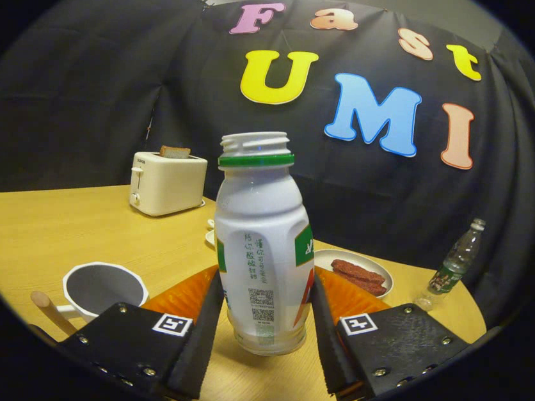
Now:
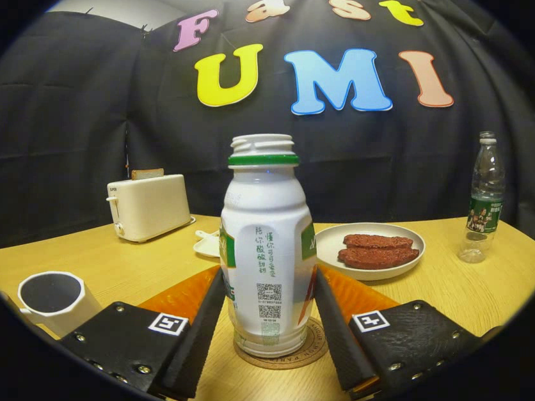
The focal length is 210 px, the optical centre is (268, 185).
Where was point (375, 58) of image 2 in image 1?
[419, 103]
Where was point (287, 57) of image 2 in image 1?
[337, 76]
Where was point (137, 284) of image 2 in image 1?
[146, 262]
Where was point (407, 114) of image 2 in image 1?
[425, 166]
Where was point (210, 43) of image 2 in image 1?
[267, 36]
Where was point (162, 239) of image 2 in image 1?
[173, 217]
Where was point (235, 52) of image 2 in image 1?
[290, 55]
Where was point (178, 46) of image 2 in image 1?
[235, 29]
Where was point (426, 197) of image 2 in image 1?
[411, 240]
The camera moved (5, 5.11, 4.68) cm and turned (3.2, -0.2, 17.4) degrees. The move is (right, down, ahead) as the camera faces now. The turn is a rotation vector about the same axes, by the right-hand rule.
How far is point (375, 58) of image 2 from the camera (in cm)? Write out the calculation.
Match in image 1: (419, 103)
Lens distortion: too large to triangulate
Depth by eye: about 51.3 cm
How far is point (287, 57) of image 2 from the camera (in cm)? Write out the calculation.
Match in image 1: (337, 76)
Lens distortion: too large to triangulate
Depth by eye: about 60.9 cm
